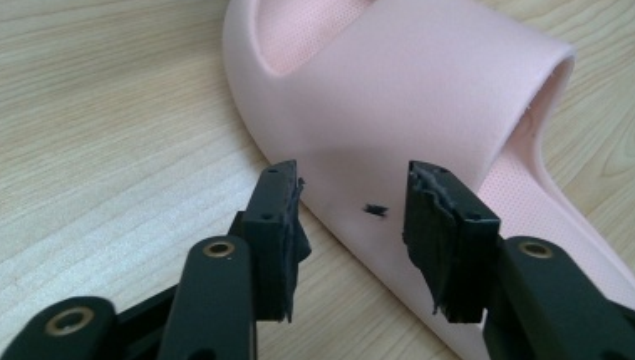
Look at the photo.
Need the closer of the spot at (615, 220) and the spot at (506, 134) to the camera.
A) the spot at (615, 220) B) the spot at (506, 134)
B
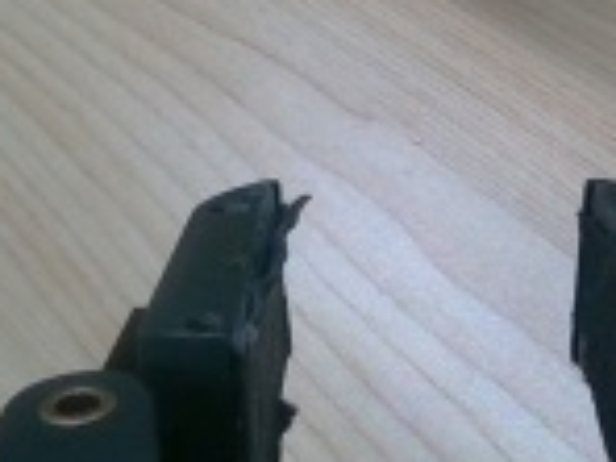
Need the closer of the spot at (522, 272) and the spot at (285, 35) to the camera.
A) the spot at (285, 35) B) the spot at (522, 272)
B
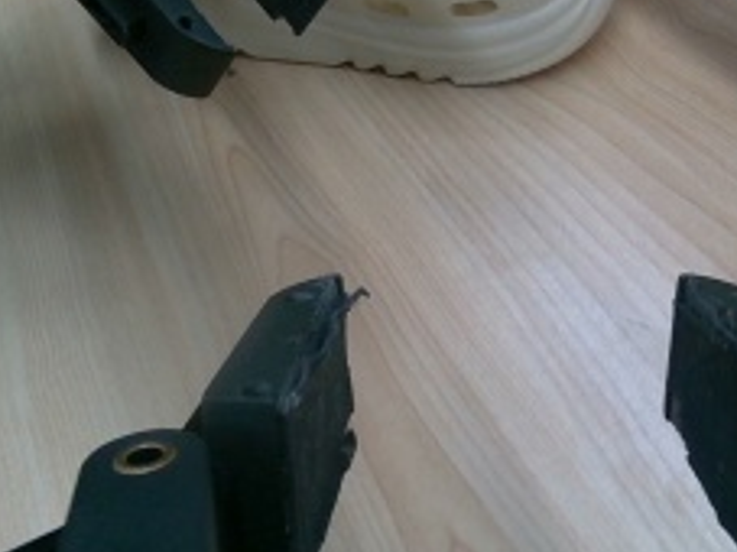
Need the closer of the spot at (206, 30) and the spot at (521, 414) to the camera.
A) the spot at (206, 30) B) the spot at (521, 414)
A
